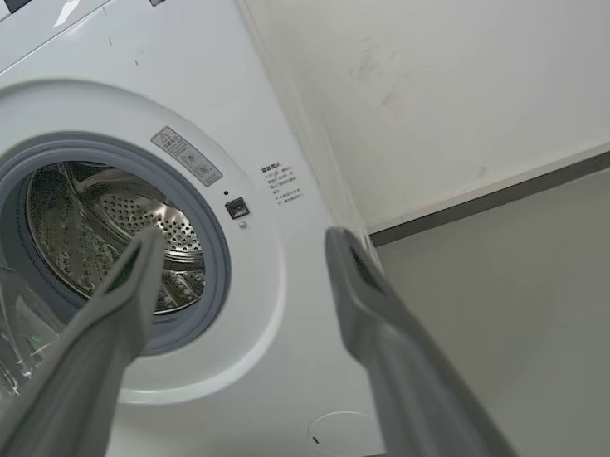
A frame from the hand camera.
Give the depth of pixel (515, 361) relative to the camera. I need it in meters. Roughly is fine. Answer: 0.75 meters
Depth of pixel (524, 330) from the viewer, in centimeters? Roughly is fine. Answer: 79 centimeters
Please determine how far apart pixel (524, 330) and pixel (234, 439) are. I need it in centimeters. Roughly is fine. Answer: 54 centimeters
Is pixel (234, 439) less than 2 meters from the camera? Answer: Yes
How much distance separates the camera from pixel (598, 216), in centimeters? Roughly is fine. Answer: 95 centimeters
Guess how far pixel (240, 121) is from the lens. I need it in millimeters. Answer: 400 millimeters
